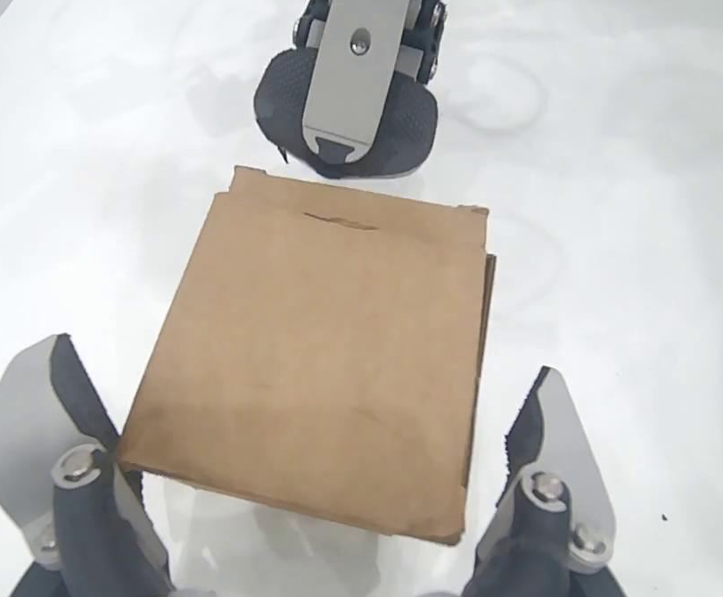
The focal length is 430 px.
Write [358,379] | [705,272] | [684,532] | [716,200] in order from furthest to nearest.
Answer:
[716,200] → [705,272] → [684,532] → [358,379]

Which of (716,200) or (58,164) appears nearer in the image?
(58,164)

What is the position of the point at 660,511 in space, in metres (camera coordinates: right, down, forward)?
(0.126, 0.089, 0.177)

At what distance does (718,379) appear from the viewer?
0.211m

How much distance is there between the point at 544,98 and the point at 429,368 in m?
0.255

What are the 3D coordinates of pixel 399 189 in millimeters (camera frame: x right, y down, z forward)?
(20, -58, 241)

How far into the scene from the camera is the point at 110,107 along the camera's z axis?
0.809 feet

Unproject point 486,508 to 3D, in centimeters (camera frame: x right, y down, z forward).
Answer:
(5.1, 8.4, 16.8)

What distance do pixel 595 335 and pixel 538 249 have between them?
0.170 feet

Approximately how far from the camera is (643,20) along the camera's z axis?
1.147ft

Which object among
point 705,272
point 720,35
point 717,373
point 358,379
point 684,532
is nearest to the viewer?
point 358,379

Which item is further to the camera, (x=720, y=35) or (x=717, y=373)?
(x=720, y=35)

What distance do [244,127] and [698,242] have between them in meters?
0.262

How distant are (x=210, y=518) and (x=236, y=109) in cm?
22.1

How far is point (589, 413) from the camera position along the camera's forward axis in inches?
7.63

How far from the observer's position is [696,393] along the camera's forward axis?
206mm

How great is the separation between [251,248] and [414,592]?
138 millimetres

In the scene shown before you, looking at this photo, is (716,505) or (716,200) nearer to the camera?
(716,505)

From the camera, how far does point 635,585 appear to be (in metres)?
0.161

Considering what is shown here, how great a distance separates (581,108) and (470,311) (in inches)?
9.45

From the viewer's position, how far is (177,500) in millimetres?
153

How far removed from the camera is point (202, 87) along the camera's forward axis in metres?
0.261

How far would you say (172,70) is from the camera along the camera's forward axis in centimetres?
26.6
